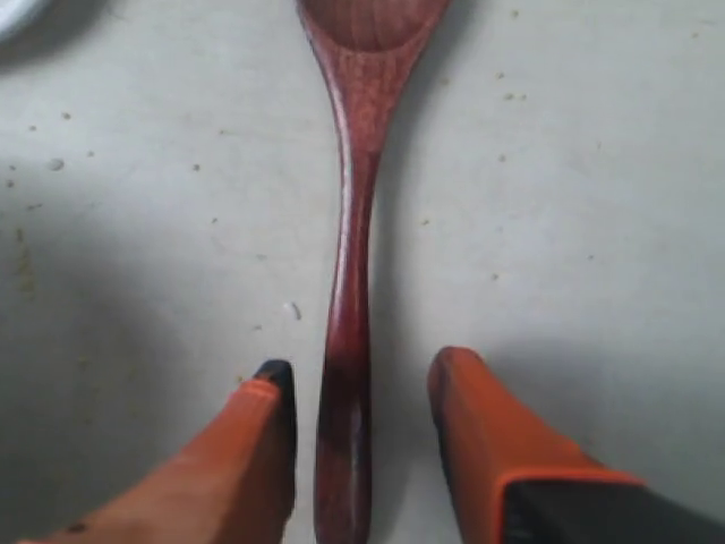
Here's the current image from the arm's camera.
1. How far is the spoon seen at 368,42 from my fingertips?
~0.082 m
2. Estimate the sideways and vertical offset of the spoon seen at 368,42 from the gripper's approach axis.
right by 0.001 m, up by 0.073 m
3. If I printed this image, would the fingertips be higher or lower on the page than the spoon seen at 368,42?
lower
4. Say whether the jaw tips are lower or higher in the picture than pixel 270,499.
higher
